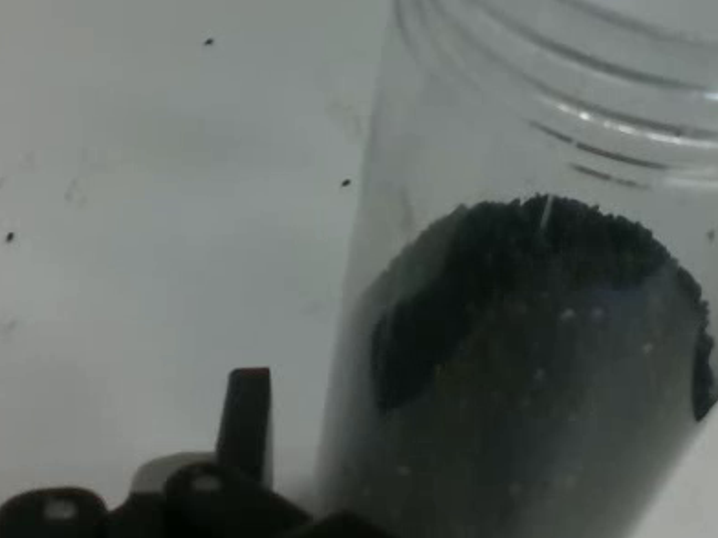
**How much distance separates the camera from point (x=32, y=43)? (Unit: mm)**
approximately 368 millimetres

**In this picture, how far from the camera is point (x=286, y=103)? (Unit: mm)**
approximately 362 millimetres

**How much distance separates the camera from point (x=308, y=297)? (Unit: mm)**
approximately 312 millimetres

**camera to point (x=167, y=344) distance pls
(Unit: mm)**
approximately 296 millimetres

